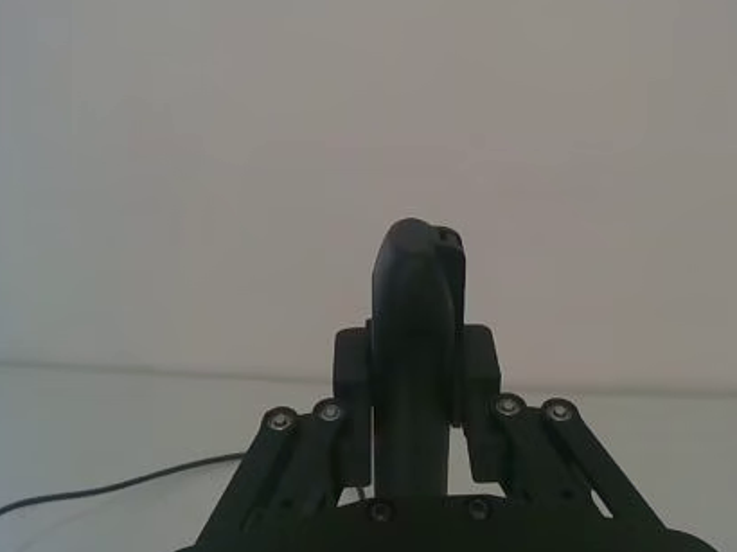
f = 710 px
Is the point at (398, 394) or is the point at (572, 234) the farther one from the camera? Tell me briefly.
Farther: the point at (572, 234)
What distance is the point at (399, 191) from the camera at? Answer in a sentence.
I'd say 56.5 cm.
Need depth of the point at (94, 58) from the camera. Tell me briefly.
Somewhere near 60.4 cm.
Depth check: is the point at (213, 49) in front of the point at (446, 396) from the camera's point of view? (yes/no)
No.
